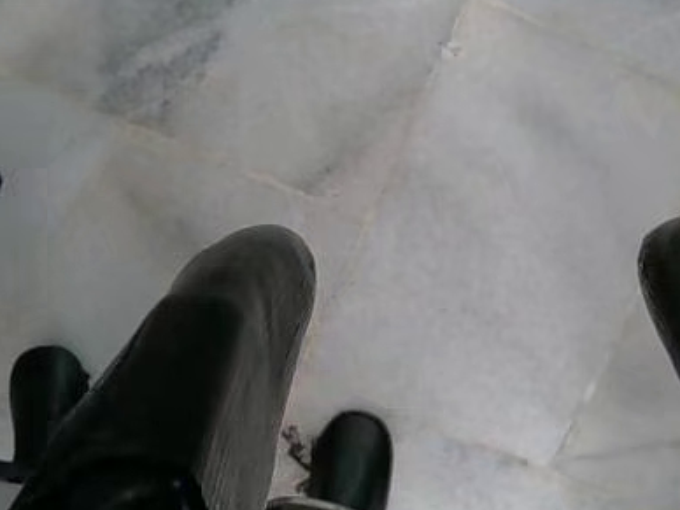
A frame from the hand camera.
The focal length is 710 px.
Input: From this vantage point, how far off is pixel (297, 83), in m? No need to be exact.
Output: 0.68m
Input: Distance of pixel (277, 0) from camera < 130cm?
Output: yes
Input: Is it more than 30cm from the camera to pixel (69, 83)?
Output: yes
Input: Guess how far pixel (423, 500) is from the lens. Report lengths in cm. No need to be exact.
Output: 62cm
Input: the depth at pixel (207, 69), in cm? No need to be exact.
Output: 68cm
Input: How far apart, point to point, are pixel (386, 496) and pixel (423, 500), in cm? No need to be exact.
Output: 4cm
